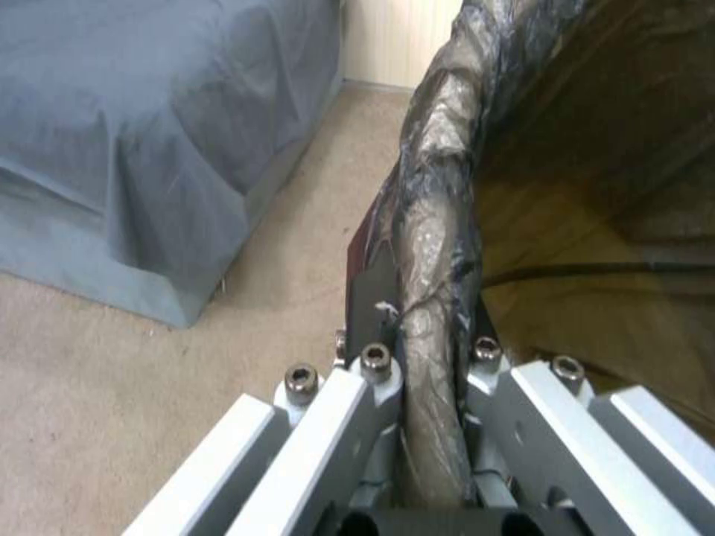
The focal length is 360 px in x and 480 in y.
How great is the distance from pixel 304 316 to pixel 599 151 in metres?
0.46

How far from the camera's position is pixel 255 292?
0.62 meters

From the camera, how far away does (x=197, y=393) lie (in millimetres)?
508

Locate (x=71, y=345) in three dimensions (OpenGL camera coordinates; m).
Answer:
(-0.442, -0.081, -0.560)

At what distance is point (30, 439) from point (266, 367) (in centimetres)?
30.4

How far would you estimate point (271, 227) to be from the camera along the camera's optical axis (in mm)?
718

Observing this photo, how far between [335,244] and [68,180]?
0.40 m

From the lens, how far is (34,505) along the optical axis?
42.8 centimetres

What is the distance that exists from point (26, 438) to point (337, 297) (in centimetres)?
44.0

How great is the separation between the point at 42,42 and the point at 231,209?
27.4cm

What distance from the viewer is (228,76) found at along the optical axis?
476mm

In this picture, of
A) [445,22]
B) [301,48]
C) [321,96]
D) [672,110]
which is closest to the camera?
[672,110]

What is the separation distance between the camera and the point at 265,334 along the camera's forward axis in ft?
1.86

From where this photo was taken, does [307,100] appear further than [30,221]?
Yes

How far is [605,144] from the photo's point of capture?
0.18 m

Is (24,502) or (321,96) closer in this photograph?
(24,502)

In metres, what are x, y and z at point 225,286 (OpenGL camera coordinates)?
(-0.228, -0.014, -0.626)

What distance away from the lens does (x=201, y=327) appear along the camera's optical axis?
0.58m

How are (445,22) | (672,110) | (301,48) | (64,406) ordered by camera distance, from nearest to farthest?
(672,110), (64,406), (301,48), (445,22)

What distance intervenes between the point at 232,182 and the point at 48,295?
394 millimetres

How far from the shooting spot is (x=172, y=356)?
546mm

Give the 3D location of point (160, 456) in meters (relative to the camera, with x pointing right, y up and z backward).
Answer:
(-0.249, -0.171, -0.458)

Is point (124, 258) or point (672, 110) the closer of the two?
point (672, 110)
